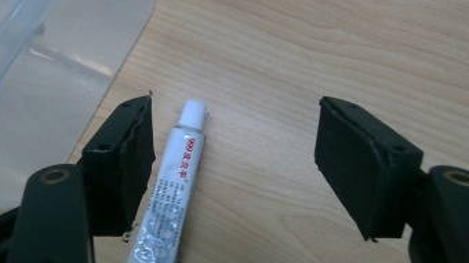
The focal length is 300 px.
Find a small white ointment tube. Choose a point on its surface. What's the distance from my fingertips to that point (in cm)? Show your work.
Where the fingertips would meet: pixel (232, 115), depth ≈ 11.2 cm
Small white ointment tube: pixel (155, 245), depth ≈ 15.3 cm
Forward = object depth - fingertip depth = 15.3 - 11.2 = 4.1 cm
Right of the fingertips ≈ -3.7 cm
Down from the fingertips ≈ 7.0 cm
Distance = √(forward² + right² + down²) = √(4.1² + (-3.7)² + 7.0²) = 8.9 cm
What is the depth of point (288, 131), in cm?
18.7
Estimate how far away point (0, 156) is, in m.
0.184
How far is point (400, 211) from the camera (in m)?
0.071
